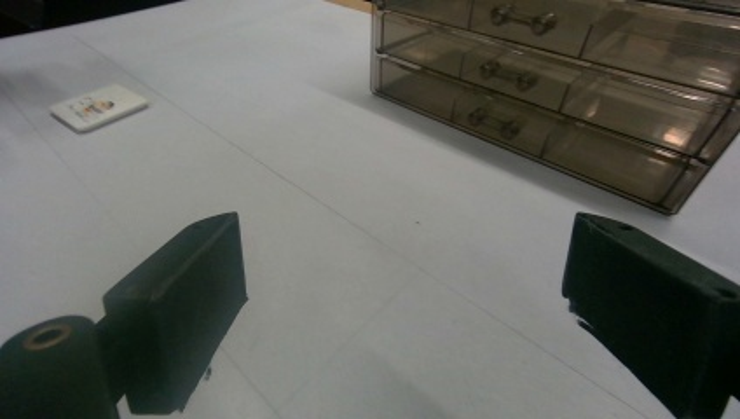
What's the camera's distance to the spot at pixel (142, 140)? In millimetres, please. Roughly is fine. Don't use digits.
Answer: Two hundred eighty-two millimetres.
What's the camera's distance to the spot at pixel (444, 149)? In millimetres, please. Roughly is fine. Don't use digits.
Answer: Two hundred seventy-one millimetres.
What's the camera's distance to the spot at pixel (109, 220)? In millimetres, please. Roughly is fine. Don't use digits.
Answer: Two hundred twenty-one millimetres.
What's the camera's distance to the spot at pixel (51, 205)? In millimetres, please. Roughly is fine. Don't use digits.
Answer: Two hundred thirty-one millimetres.
What's the camera's distance to the spot at pixel (30, 152)? In millimetres, please. Roughly is fine. Don't use digits.
Answer: Two hundred seventy-one millimetres.
What's the camera's distance to the spot at pixel (252, 245)? In millimetres, please. Roughly is fine. Don't use digits.
Answer: Two hundred six millimetres.
Distance between the spot at pixel (444, 149) and the spot at pixel (109, 220) please
In millimetres, please. Roughly is fine. Don't use digits.
Answer: Two hundred seventeen millimetres.
What distance separates the spot at pixel (416, 70) from the camera? In millimetres, please. Roughly is fine. Don't use digits.
Answer: Two hundred eighty-nine millimetres.
